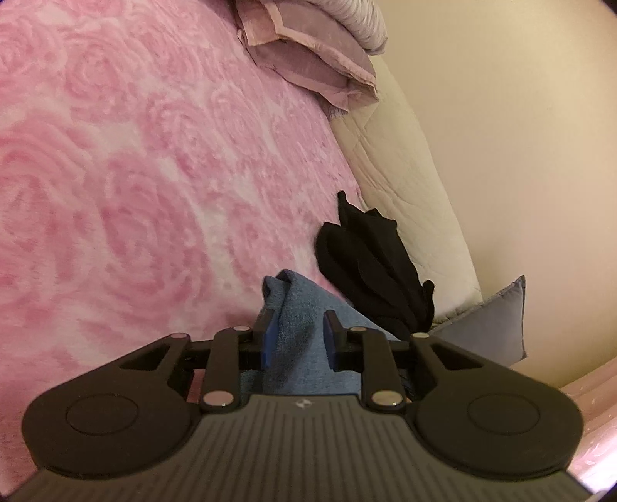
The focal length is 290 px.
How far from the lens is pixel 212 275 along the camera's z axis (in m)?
0.23

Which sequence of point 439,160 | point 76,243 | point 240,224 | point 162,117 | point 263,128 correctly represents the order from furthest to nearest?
point 439,160, point 263,128, point 240,224, point 162,117, point 76,243

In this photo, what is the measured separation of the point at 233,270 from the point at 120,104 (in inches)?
7.21

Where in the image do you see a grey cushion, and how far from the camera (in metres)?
(490, 328), 0.751 metres

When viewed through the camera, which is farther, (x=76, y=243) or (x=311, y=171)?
(x=311, y=171)

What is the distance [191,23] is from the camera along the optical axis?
302mm

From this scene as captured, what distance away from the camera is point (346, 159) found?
2.636ft

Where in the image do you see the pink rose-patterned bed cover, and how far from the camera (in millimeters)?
(116, 193), 165 millimeters

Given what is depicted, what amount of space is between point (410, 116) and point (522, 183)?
480mm

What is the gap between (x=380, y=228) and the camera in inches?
23.36

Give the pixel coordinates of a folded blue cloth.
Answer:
(309, 328)

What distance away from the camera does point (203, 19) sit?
33.4 cm

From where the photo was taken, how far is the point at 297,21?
438mm

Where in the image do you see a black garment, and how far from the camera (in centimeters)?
(370,263), 51.3 centimeters

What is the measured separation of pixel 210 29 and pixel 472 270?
920 mm

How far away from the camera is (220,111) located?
0.32 meters

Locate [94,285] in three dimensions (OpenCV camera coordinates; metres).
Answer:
(-0.126, 0.017, 0.134)

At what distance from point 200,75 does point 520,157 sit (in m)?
1.04

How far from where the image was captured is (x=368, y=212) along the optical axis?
0.65 metres

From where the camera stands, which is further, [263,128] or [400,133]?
[400,133]

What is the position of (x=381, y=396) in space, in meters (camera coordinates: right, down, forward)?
(0.017, 0.034, 0.063)
